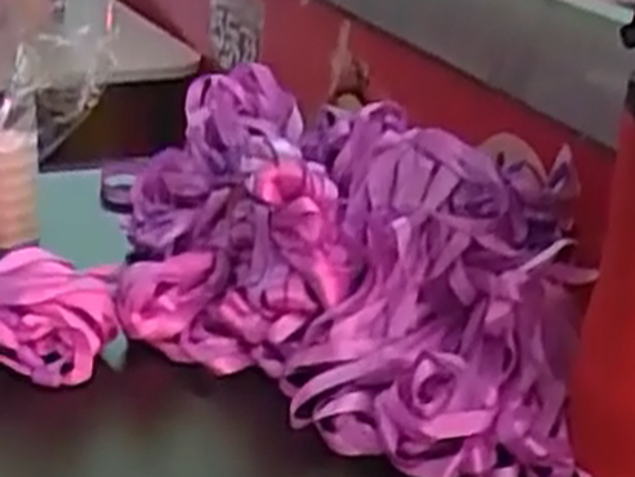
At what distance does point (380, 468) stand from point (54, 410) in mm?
172

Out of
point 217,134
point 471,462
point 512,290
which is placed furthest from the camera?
point 217,134

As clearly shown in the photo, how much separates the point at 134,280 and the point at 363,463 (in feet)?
0.550

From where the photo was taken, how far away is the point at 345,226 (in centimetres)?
64.4

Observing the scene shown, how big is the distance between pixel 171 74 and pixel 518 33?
0.482m

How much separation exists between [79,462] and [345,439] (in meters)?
0.135

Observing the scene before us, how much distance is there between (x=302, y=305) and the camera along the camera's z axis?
1.973 feet

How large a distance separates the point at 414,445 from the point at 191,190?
0.919 feet

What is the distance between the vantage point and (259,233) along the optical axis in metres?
0.667

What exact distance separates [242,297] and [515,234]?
7.11 inches

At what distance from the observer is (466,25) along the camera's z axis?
3.842ft

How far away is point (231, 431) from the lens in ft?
1.875

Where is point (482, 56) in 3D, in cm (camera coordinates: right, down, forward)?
(17.6, -19.5, 124.2)

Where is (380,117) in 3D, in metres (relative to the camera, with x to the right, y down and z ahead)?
(0.038, -0.074, 0.701)

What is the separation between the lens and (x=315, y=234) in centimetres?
59.6

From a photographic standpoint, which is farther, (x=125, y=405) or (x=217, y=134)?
(x=217, y=134)

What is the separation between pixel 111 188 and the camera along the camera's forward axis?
0.836m

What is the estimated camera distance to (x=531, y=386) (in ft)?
1.812

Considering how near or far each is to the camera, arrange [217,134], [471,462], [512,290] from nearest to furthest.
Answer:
[471,462], [512,290], [217,134]

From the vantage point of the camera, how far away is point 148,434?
57.2 centimetres

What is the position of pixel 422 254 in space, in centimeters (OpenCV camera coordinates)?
(5.7, 0.9, 62.8)

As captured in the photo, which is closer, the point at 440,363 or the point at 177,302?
the point at 440,363

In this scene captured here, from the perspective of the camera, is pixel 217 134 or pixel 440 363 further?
pixel 217 134
